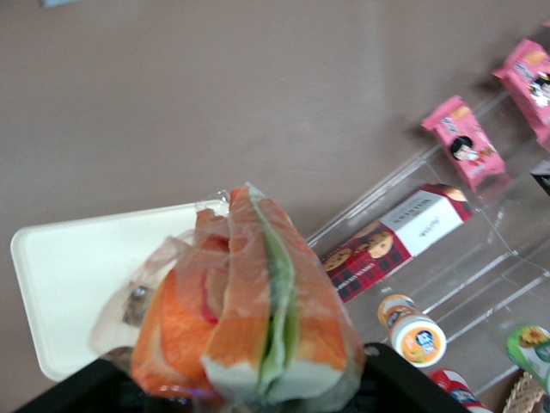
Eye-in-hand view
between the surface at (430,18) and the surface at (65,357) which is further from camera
The surface at (65,357).
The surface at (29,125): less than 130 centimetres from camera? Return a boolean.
True
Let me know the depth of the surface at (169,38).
Around 50.1 centimetres.
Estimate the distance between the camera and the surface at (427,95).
Around 48.9 centimetres.
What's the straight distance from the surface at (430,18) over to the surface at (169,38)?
Around 38.9 centimetres.
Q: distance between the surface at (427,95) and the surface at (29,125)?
Around 62.4 centimetres.
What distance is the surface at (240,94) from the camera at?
Around 50.5 centimetres.
